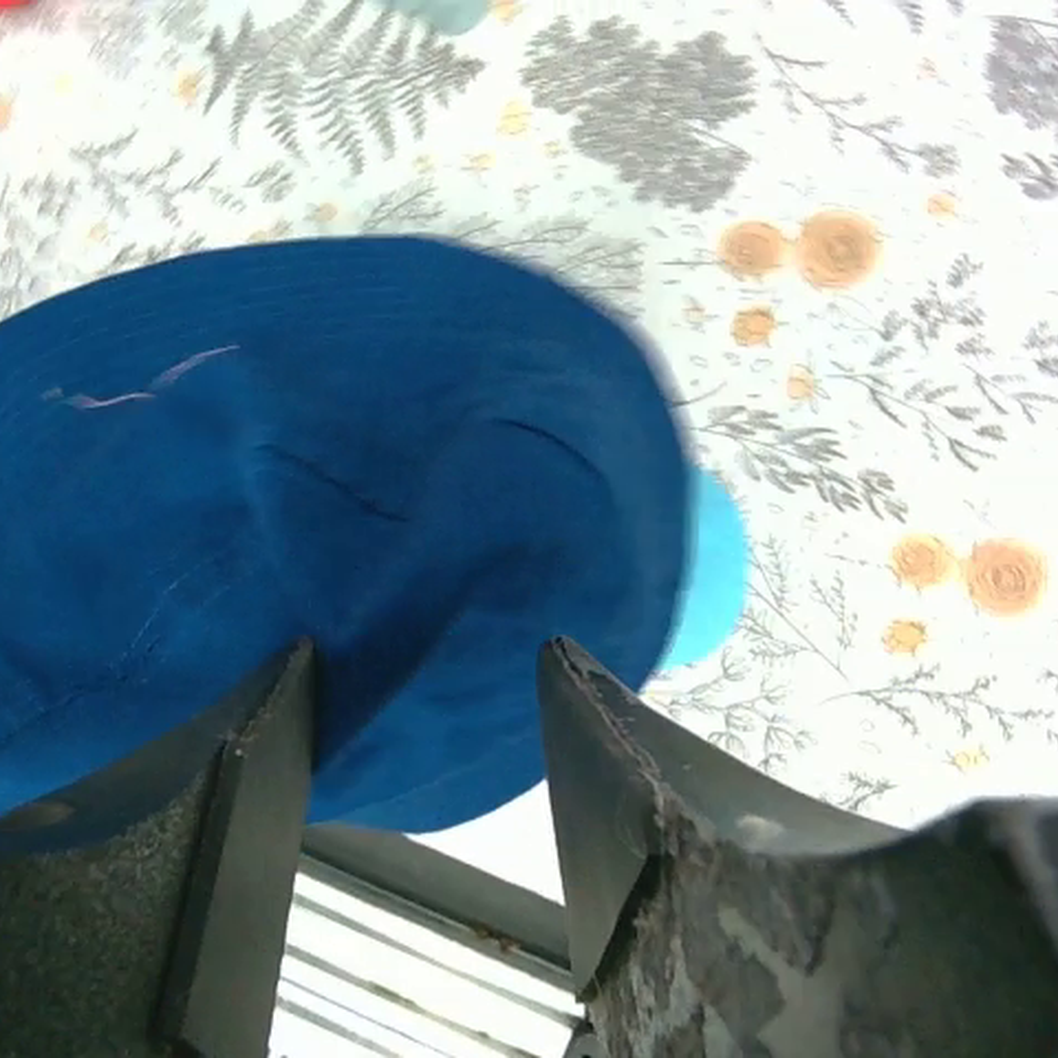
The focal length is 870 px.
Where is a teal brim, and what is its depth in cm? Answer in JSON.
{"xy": [717, 578], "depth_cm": 31.1}
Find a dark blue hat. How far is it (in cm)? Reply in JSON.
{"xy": [89, 589], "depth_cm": 21.7}
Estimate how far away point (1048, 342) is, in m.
0.417
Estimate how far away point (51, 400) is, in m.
0.241
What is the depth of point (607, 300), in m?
0.449
